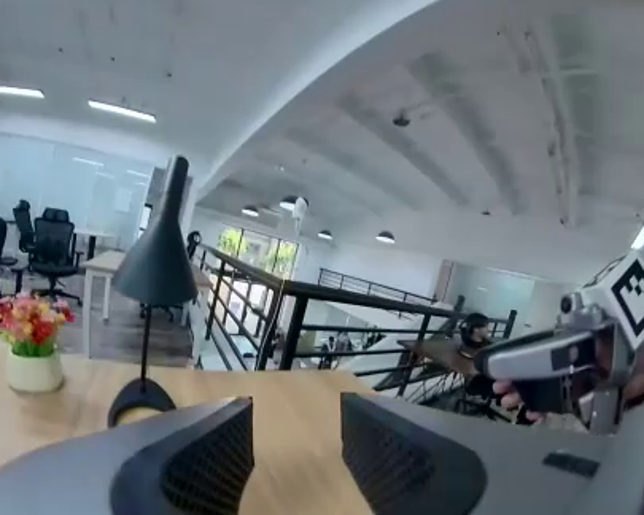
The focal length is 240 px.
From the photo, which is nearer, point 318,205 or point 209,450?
point 209,450

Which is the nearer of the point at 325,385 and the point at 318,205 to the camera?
the point at 325,385

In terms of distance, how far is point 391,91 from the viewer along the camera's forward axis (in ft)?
9.173

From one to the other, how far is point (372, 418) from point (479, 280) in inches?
257.04

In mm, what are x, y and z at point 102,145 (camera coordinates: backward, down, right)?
(-3362, -2298, -4164)

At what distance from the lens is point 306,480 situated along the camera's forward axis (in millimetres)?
329

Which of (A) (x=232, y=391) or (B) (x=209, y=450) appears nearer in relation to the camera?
(B) (x=209, y=450)

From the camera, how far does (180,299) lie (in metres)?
0.312

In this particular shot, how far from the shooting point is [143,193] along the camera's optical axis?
13.366ft

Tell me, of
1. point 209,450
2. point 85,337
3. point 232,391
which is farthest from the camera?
point 85,337

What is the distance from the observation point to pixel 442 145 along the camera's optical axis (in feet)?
11.563

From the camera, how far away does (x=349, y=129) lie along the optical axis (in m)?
3.870

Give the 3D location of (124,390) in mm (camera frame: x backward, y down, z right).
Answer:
(-367, 281, -417)

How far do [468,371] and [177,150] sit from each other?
19.112ft

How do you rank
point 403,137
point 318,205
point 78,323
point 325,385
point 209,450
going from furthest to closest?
point 318,205 > point 403,137 > point 78,323 > point 325,385 > point 209,450

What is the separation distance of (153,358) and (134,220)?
368.7cm

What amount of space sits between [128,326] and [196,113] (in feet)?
13.849

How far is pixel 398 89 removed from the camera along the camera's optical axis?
273.1 centimetres

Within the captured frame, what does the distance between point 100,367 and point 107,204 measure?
16.383ft

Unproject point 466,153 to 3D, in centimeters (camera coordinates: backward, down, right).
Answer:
(-347.9, -168.7, 233.3)

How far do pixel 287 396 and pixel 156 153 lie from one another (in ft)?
17.840

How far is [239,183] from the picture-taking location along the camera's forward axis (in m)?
6.679

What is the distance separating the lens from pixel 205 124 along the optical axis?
447.7 cm
